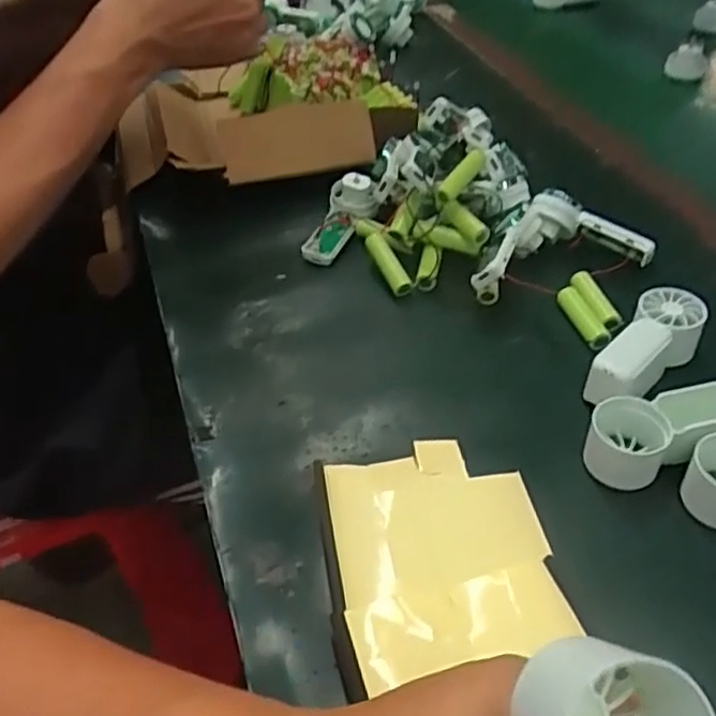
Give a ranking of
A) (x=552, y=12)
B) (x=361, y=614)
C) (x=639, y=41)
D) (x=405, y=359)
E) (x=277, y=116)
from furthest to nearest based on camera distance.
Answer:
(x=639, y=41) → (x=552, y=12) → (x=277, y=116) → (x=405, y=359) → (x=361, y=614)

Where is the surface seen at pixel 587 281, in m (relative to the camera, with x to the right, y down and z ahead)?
(0.157, -0.052, 0.502)

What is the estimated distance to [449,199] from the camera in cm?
52.3

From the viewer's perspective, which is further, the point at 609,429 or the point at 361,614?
the point at 609,429

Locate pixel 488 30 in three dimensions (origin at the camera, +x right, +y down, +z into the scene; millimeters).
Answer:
(175, -440, 988)

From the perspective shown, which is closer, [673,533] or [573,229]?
[673,533]

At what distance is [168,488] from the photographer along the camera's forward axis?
682 millimetres

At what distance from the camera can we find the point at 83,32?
498 millimetres

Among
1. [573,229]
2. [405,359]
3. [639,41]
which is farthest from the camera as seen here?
[639,41]

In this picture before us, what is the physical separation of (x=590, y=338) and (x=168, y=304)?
0.287 metres

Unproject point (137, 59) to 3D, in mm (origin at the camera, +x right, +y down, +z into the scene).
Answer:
(-149, -202, 498)

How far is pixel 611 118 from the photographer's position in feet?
2.898

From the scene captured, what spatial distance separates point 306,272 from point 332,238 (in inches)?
1.32

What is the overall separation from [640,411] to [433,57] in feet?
1.899

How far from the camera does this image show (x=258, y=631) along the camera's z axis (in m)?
0.341

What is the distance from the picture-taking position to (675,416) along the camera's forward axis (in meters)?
0.396

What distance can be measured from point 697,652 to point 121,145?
1.988ft

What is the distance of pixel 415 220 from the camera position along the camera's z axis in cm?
52.9

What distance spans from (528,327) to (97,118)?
338 mm

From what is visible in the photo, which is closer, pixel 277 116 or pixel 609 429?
pixel 609 429

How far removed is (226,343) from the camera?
0.479 m

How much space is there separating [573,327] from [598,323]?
0.017 m

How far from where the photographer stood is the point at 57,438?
61.6 cm
